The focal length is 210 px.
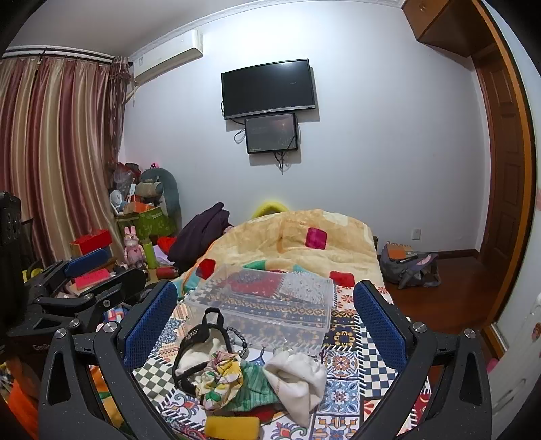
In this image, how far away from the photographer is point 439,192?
130.5cm

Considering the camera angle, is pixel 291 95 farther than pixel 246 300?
Yes

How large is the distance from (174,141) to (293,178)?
3.877 feet

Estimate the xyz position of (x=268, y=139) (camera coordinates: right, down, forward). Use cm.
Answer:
(2.9, -63.8, 149.3)

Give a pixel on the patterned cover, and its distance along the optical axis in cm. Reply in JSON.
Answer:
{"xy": [342, 366], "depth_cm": 27.3}

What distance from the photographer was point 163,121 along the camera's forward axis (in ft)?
5.653

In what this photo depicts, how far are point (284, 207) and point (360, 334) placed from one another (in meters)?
1.417

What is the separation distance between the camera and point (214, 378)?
0.208m

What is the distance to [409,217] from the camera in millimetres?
1453

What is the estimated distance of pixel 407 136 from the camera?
4.123ft

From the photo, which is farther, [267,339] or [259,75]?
[259,75]

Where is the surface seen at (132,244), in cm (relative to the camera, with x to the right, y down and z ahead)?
(-80.4, 12.4, 109.3)

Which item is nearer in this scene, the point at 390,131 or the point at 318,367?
the point at 318,367

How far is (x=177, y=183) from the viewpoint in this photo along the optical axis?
189.1cm

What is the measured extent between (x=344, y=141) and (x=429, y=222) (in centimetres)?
102.9

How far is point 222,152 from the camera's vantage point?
5.545ft

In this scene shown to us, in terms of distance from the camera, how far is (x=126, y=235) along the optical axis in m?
1.074

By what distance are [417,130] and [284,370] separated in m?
1.820
